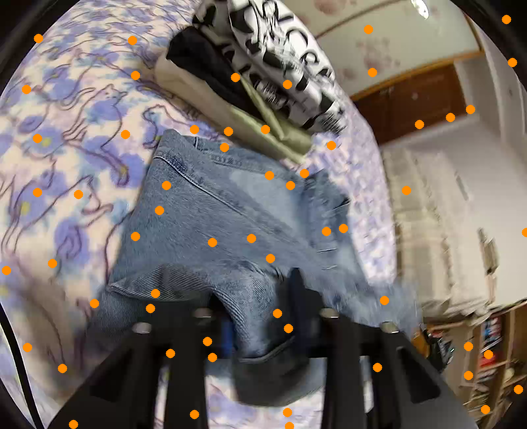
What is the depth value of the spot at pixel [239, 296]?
~0.096 m
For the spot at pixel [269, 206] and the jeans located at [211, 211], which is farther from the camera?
the spot at pixel [269, 206]
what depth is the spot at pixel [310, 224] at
~0.355 m
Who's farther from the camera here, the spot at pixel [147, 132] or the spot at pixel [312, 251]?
the spot at pixel [312, 251]
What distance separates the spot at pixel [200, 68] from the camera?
~0.191 m
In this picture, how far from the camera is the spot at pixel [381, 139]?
~2.397 m
